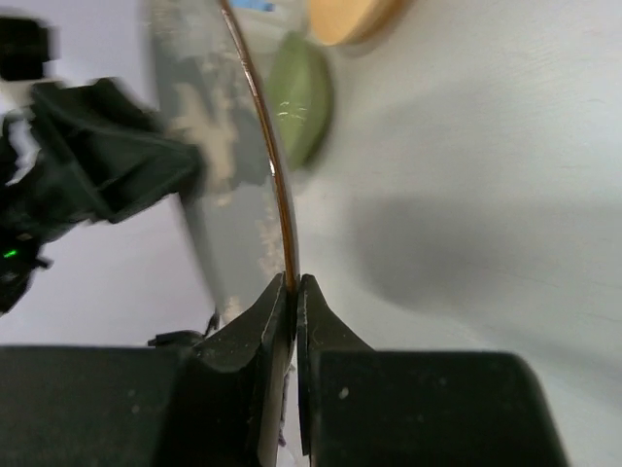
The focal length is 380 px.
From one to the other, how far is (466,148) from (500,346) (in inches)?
4.48

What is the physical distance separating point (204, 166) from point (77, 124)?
88 mm

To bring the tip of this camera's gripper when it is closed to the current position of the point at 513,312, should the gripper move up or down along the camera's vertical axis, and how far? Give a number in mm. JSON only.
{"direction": "down", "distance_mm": 21}

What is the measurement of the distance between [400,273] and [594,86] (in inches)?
6.22

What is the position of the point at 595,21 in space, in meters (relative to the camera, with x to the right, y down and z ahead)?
(0.122, -0.093, 0.162)

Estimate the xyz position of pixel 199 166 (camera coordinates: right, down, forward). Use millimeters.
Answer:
(-71, -46, 243)

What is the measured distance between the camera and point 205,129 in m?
0.228

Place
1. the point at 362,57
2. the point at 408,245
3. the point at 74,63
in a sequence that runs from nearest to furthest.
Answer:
the point at 408,245
the point at 362,57
the point at 74,63

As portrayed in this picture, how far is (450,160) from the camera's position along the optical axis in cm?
23.7

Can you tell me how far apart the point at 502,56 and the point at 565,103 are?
0.050 metres

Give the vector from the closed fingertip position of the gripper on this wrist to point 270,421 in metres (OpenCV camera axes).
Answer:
(-0.001, 0.018, -0.078)

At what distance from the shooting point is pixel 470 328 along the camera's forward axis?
0.216 m

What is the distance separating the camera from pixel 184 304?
0.844m

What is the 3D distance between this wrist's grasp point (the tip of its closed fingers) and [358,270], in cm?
19.0

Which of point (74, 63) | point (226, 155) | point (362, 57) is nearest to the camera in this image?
point (226, 155)

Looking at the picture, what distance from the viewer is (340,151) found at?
37.1cm

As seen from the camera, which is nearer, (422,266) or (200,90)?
(200,90)

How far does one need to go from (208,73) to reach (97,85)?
0.135 m

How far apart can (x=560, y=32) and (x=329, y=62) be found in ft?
0.862

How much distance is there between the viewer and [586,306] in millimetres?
160

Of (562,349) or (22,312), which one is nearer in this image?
(562,349)

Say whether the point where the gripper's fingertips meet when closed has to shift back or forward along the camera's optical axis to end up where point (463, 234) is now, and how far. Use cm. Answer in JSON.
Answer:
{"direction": "forward", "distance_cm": 7.5}

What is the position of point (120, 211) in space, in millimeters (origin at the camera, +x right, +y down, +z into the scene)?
(-131, -19, 260)

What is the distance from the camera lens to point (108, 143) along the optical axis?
251mm

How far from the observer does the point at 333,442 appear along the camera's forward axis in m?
0.029

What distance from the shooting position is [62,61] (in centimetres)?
70.7
